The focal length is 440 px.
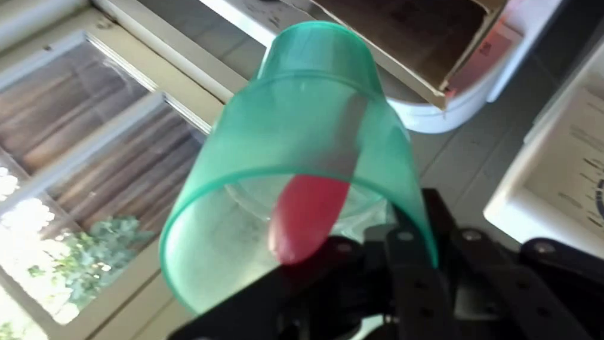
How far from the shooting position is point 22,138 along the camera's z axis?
1.24 meters

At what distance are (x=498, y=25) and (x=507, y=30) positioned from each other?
14 mm

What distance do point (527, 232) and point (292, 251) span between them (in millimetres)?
511

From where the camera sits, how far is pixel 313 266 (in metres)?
0.11

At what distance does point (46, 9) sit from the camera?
949 mm

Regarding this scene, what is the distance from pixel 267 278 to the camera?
0.11 meters

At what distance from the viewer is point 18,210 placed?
127.0cm

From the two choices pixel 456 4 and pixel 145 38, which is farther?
pixel 145 38

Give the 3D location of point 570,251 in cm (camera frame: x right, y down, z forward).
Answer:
(7.2, 2.2, 11.3)

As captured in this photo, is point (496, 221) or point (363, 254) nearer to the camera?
point (363, 254)

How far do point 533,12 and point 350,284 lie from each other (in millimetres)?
544

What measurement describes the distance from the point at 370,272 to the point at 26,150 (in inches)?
53.54

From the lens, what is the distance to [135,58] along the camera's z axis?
3.301 ft

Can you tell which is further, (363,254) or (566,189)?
(566,189)

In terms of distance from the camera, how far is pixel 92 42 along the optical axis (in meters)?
1.08

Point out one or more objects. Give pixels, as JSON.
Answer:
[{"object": "red spoon", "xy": [311, 216]}]

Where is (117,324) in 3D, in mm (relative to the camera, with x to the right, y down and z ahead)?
(-488, 411, 1203)

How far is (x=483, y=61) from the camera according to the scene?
55.5cm
